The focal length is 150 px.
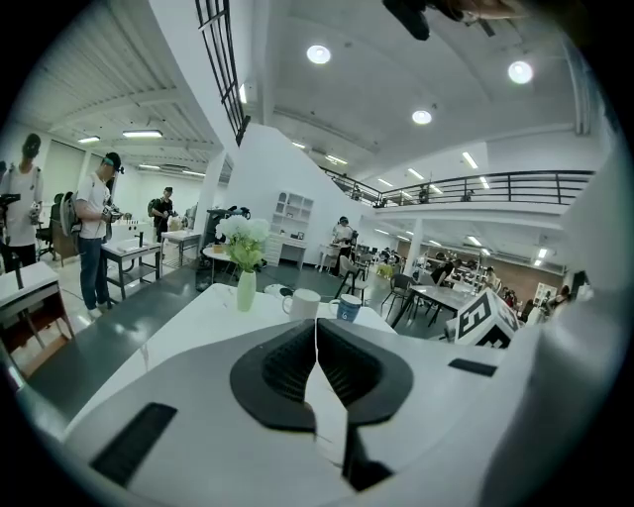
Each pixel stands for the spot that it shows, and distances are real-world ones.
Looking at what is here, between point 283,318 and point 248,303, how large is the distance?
0.119 m

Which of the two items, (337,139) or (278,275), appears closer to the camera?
(278,275)

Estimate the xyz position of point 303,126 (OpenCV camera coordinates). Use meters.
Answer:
(-0.483, -5.472, 5.542)

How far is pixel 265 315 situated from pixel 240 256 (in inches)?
7.75

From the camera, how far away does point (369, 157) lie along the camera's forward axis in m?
6.627

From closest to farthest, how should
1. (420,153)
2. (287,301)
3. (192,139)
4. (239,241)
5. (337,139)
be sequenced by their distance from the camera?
(239,241) → (287,301) → (192,139) → (420,153) → (337,139)

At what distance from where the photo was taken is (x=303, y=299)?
0.413 meters

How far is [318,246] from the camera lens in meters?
4.193

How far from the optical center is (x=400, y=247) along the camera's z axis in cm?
619.3

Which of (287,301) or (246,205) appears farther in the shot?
(246,205)

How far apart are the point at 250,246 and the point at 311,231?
3684 mm

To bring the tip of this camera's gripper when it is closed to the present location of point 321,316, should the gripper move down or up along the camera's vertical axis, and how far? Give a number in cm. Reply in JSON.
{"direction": "down", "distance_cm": 18.6}

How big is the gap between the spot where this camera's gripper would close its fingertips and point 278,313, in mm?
401

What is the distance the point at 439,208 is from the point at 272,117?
731.4 centimetres

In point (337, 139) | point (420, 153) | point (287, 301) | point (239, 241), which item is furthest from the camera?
point (337, 139)

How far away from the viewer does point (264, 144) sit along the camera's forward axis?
3.301 metres

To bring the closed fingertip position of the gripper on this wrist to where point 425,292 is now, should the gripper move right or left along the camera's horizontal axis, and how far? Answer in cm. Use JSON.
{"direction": "right", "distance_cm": 112.6}

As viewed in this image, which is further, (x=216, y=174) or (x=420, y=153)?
(x=420, y=153)

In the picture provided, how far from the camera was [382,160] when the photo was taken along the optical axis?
6.416 metres

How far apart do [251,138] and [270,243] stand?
282.9cm

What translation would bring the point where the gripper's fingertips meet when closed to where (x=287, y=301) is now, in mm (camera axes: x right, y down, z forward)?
(-112, 154, 449)

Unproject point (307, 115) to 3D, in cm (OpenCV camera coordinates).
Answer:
(-27.7, -539.8, 482.9)

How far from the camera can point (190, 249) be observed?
2.479 meters

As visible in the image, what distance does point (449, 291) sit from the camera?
5.129 feet

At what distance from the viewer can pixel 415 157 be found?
506.5cm

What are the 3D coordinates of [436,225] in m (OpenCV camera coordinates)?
(4.024, -0.769, 4.088)

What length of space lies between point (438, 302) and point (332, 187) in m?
3.793
